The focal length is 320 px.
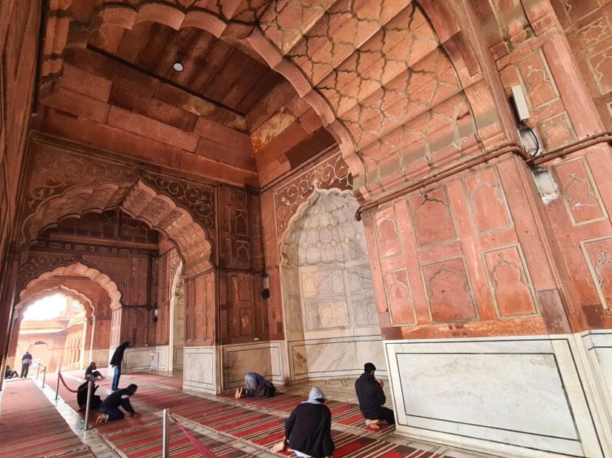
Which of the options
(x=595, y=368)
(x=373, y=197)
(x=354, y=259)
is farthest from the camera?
(x=354, y=259)

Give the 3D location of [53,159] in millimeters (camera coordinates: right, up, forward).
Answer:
(-4122, 1128, 4907)

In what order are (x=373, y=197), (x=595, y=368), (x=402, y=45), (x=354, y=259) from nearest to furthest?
(x=595, y=368), (x=402, y=45), (x=373, y=197), (x=354, y=259)

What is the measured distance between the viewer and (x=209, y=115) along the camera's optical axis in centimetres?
661

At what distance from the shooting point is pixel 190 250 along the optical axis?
698 cm

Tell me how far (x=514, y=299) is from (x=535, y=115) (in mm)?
2051

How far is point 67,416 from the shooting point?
4753mm

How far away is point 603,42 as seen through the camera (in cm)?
407

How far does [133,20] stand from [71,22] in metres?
0.66

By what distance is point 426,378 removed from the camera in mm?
3489

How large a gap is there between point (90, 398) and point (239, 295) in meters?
3.03

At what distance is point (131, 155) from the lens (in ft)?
18.9

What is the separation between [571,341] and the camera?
9.30ft

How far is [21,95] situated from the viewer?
1735 millimetres

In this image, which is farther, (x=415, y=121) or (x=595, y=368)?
(x=415, y=121)

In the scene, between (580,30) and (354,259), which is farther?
(354,259)

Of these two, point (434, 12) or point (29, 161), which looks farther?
point (29, 161)

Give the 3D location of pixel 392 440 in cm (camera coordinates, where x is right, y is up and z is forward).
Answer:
(87, -220, 339)

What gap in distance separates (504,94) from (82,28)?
4272 mm

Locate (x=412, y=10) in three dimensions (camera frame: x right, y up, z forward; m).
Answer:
(1.06, 2.23, 3.45)

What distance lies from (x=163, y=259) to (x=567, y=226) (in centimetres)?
1125

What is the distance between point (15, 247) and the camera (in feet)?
13.7

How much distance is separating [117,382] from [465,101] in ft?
25.1
